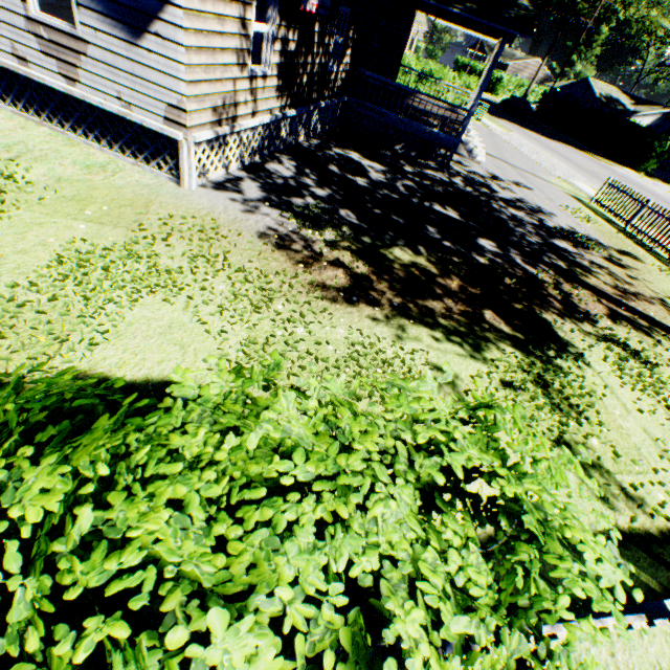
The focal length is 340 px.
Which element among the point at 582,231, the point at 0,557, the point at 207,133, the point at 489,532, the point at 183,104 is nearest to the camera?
the point at 0,557

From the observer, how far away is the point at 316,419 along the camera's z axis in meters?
1.56

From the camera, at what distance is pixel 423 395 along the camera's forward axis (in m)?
1.67

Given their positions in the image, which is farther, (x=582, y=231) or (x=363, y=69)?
(x=363, y=69)

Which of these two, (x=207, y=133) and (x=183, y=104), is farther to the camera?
(x=207, y=133)

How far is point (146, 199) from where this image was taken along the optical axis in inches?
254

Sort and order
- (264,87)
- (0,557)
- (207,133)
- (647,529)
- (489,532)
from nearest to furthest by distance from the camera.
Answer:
(0,557) → (489,532) → (647,529) → (207,133) → (264,87)

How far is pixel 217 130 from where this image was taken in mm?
6988

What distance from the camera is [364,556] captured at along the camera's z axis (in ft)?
3.79

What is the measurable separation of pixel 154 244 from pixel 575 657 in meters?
7.25

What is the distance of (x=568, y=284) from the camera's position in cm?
891

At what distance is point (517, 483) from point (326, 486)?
2.85 ft

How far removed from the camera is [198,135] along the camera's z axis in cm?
651

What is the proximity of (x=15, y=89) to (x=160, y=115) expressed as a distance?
3728 mm

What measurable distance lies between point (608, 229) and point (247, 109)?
48.8 ft

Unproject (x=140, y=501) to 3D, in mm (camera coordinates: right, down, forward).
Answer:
(-710, 610, 1225)

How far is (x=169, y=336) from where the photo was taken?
14.2 ft

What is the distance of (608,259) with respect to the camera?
444 inches

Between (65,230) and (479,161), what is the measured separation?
1691 cm

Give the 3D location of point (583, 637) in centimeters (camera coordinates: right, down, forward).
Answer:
(93, 113, 125)

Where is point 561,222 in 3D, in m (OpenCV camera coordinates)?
(8.74, -4.34, 12.91)

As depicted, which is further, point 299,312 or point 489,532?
point 299,312

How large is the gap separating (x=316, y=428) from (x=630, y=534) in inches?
192
